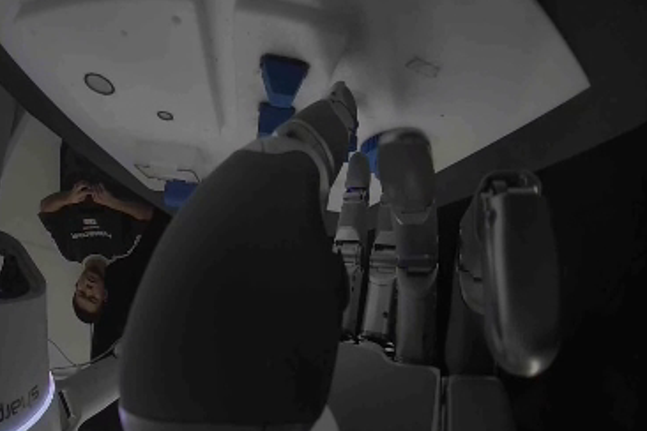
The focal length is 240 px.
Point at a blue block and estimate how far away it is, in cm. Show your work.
Position in the image: (281, 76)
Endpoints: (264, 81), (303, 81)
Span in pixels = 303 - 264 = 39 px
Actual span ~ 1.8 cm
Depth = focal length * actual span / span in pixels = 240 * 1.8 / 39 = 11.1 cm
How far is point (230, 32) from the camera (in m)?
0.103
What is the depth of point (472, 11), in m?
0.079
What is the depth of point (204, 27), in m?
0.094
